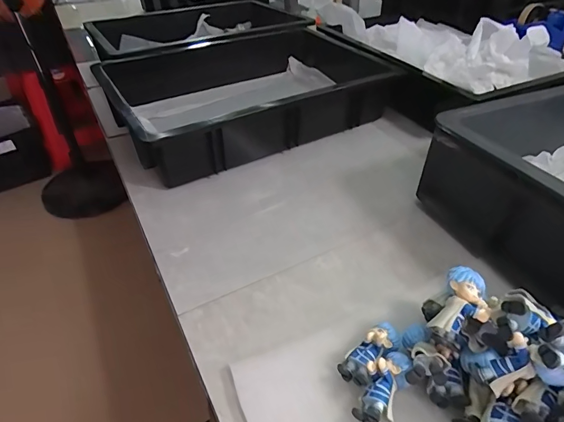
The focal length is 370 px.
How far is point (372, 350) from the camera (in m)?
0.305
